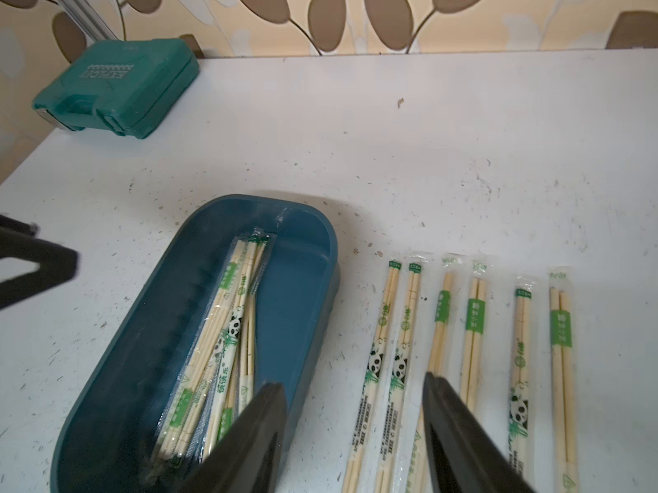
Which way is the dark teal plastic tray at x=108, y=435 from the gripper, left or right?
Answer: left
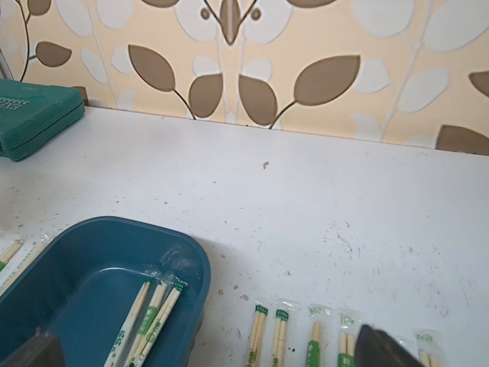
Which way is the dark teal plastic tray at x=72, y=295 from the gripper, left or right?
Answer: left
